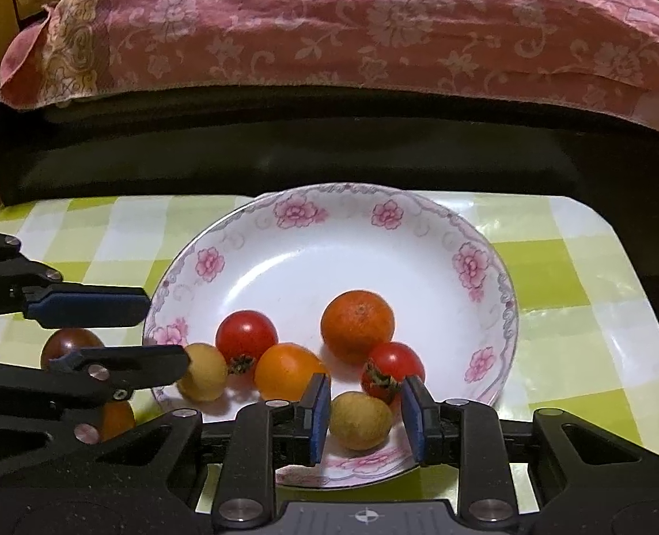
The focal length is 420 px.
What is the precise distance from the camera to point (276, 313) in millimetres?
231

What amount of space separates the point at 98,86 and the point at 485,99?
1.006ft

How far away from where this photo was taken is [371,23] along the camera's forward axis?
24.8 cm

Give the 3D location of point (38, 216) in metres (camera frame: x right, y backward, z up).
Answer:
(-0.271, -0.327, 0.049)

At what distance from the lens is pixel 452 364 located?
191mm

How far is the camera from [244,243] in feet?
0.83

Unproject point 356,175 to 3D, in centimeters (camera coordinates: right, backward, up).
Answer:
(2.0, -31.2, 6.8)

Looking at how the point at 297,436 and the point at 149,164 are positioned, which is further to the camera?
the point at 149,164

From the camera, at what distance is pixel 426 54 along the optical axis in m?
0.26

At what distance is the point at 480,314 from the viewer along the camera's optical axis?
19.9cm

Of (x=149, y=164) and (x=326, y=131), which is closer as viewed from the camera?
(x=326, y=131)

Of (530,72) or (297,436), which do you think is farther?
(530,72)

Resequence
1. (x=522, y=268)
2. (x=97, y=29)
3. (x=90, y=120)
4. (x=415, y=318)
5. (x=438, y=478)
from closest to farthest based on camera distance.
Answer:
(x=438, y=478), (x=415, y=318), (x=522, y=268), (x=97, y=29), (x=90, y=120)

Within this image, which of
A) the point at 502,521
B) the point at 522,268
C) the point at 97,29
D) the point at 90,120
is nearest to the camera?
the point at 502,521

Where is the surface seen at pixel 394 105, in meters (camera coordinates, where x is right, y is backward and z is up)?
(0.044, -0.284, 0.115)

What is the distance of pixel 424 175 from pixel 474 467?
26.3cm

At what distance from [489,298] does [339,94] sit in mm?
180

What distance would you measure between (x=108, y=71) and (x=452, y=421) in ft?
1.14

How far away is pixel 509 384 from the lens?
0.19 metres

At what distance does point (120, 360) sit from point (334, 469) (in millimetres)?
90

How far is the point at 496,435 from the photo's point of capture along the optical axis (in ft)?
0.26

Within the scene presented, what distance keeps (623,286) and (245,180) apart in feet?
0.92

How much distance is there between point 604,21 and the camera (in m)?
0.21
